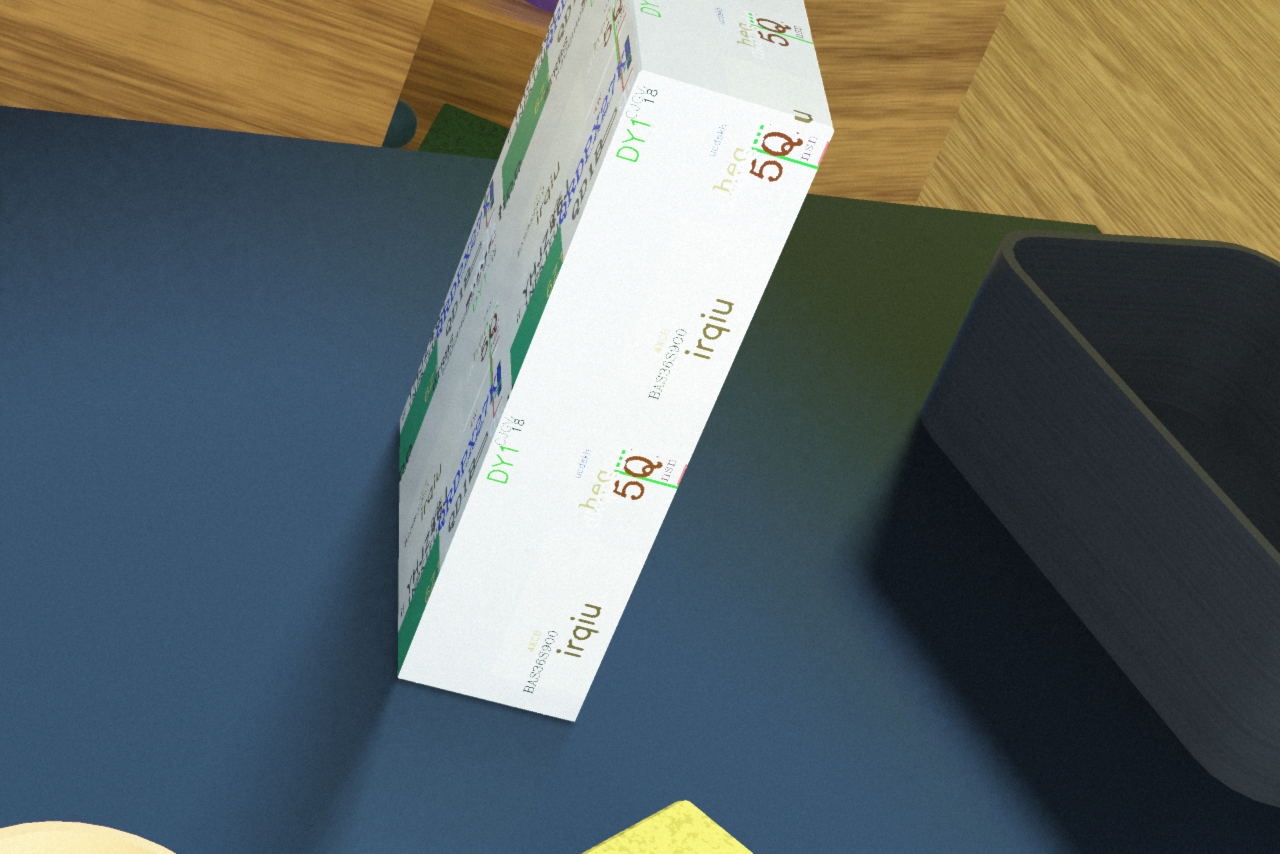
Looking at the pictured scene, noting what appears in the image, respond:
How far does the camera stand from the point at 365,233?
1207mm

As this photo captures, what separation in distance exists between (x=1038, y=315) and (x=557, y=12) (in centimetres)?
25.3

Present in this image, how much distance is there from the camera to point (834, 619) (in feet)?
3.61

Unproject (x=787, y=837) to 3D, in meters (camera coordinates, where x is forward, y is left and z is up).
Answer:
(0.987, -0.046, -0.127)

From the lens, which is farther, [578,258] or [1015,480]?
[1015,480]

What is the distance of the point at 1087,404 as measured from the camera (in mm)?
1156

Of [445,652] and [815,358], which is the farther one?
[815,358]

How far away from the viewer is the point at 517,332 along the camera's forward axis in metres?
0.94

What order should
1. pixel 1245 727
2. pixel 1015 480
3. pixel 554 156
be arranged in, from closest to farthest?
1. pixel 554 156
2. pixel 1245 727
3. pixel 1015 480

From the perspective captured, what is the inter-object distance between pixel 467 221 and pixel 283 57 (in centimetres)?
119.9

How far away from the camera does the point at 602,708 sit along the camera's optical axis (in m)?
1.01

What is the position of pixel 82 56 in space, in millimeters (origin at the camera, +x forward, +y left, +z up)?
(2409, 421, 280)

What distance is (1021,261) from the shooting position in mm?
1227

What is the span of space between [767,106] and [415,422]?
23.6 cm

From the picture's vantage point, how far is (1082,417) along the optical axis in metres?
1.16

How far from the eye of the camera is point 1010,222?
142.0 centimetres

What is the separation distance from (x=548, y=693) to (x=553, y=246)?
0.15 metres
